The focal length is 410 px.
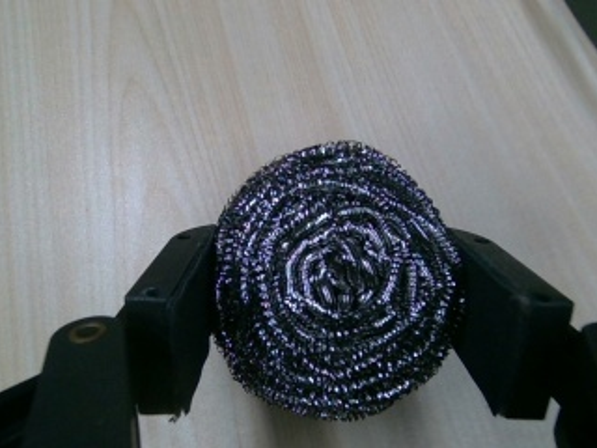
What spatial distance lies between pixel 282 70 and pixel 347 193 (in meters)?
0.09

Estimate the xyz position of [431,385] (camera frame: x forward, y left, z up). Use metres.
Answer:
(0.119, -0.039, -0.047)

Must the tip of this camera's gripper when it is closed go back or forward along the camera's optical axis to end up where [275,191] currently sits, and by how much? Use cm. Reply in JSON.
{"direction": "back", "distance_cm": 3.6}

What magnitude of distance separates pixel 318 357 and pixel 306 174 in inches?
1.31

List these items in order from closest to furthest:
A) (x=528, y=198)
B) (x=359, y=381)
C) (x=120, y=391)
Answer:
(x=120, y=391), (x=359, y=381), (x=528, y=198)

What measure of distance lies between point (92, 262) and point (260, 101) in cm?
7.9

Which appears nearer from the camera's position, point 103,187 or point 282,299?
point 282,299

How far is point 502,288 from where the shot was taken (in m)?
0.07

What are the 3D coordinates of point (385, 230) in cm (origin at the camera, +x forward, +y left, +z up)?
(7.3, -1.6, -0.1)

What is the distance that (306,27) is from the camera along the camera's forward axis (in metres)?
0.15

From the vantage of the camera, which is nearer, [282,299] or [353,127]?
[282,299]

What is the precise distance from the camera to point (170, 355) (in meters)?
0.06

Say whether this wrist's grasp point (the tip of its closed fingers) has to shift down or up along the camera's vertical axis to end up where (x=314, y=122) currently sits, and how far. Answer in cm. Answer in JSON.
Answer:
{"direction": "up", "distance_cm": 4.2}

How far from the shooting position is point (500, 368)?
7.0 cm

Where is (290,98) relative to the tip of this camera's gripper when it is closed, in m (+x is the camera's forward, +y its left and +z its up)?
(0.032, 0.009, 0.051)

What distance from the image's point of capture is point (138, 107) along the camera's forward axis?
14.5 cm

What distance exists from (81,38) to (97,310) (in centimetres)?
10.5

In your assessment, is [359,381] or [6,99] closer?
[359,381]

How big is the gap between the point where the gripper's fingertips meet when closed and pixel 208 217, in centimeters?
4.2

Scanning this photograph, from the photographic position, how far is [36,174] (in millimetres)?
138

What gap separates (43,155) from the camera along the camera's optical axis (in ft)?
0.46

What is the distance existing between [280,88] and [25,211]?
9.8cm

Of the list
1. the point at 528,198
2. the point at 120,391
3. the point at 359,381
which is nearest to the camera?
the point at 120,391

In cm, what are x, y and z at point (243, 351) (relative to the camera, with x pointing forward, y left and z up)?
(7.4, 1.0, -2.4)

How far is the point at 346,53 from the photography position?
0.15 m

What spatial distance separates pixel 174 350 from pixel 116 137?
103 mm

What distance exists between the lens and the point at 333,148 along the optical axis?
0.08 metres
